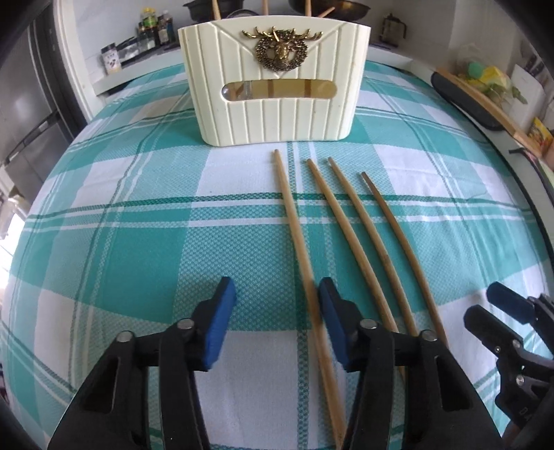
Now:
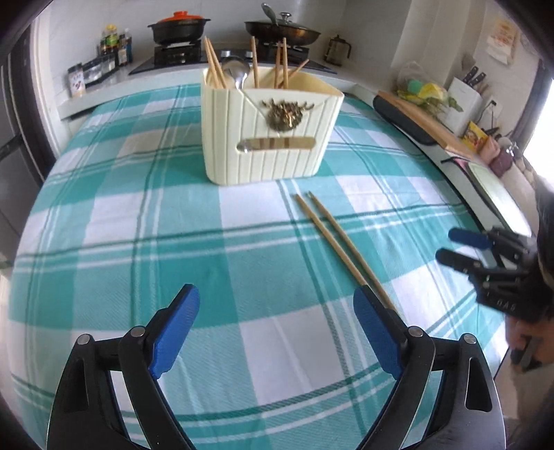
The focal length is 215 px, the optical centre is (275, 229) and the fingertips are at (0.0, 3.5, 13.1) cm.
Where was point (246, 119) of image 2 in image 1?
[227, 56]
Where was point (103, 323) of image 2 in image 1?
[56, 290]
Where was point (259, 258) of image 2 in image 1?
[226, 240]
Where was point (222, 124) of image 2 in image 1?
[198, 65]
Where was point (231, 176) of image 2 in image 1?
[222, 133]
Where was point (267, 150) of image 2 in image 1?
[266, 98]
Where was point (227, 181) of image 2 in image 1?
[219, 140]
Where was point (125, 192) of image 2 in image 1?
[119, 156]
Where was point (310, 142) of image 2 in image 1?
[328, 88]
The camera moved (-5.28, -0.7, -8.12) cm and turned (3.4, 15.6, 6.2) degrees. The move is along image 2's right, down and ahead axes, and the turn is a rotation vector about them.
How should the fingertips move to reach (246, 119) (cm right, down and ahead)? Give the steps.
In image 1: (227, 56)
Lens distortion: too large to triangulate
Depth by eye: about 19.2 cm
Right of the camera: about -2.8 cm
Down from the camera: about -10.9 cm
From the fingertips = (right, down, depth) - fingertips = (-2.8, -10.9, 19.2) - (0.0, 3.5, 13.1) = (-2.8, -14.4, 6.1) cm
Between the fingers? no
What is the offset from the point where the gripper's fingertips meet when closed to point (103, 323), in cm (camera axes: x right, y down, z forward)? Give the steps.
In image 1: (56, 290)
Lens distortion: too large to triangulate
Depth by eye: about 13.5 cm
Right of the camera: about -15.8 cm
Down from the camera: about 8.7 cm
From the fingertips = (right, down, depth) - fingertips = (-15.8, 8.7, 13.5) - (0.0, 3.5, 13.1) = (-15.8, 5.2, 0.4) cm
Between the fingers? no
